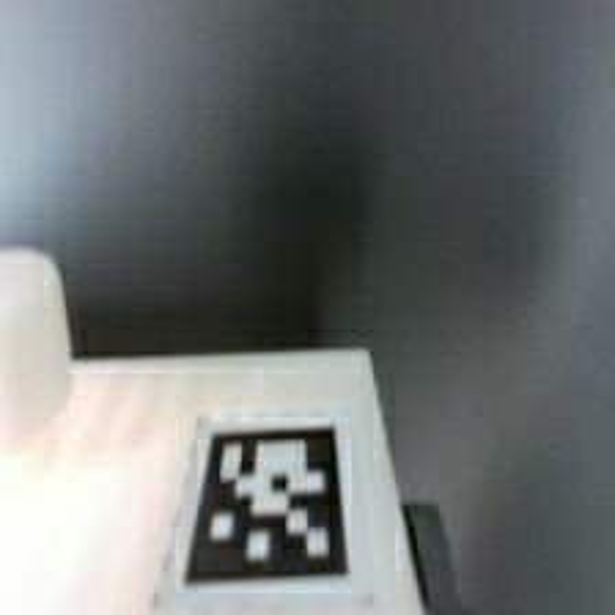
So how far away from us is point (426,212) in this picture? -> The camera is 3.9 inches from point (426,212).
how far apart point (588,182) and point (369,262) -> 2.0 inches or so.
Depth estimate for point (259,229), please. -> Point (259,229) sits about 3.9 inches away.
depth of point (528,105) -> Somewhere near 3.7 inches.
Guess how far point (432,385) is from the lens. -> It's roughly 4.2 inches from the lens.
distance camera point (580,473) -> Around 4.4 inches.
Give the depth of point (588,182) relative to the camera. -> It's 3.8 inches away.
Give the depth of point (369,262) relative to the camera. -> The depth is 4.0 inches.
